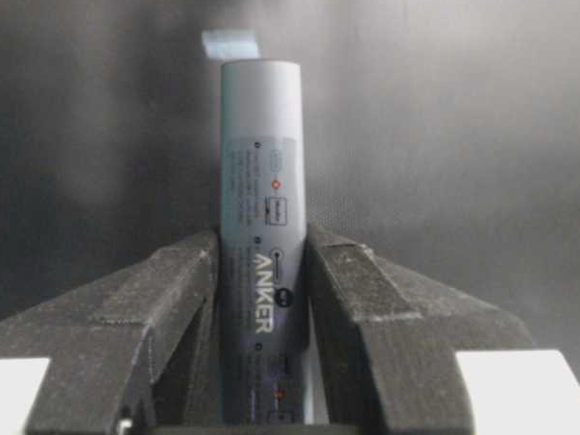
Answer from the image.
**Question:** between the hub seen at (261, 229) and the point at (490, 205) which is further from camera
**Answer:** The point at (490, 205).

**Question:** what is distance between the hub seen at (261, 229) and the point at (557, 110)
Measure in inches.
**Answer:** ~4.1in.

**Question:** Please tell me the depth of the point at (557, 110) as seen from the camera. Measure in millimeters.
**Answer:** ~186mm.

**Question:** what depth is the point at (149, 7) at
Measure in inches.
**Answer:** ~6.5in.

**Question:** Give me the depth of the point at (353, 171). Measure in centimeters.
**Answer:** ~17.6cm.

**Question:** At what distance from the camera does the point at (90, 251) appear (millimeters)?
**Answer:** ~161mm.

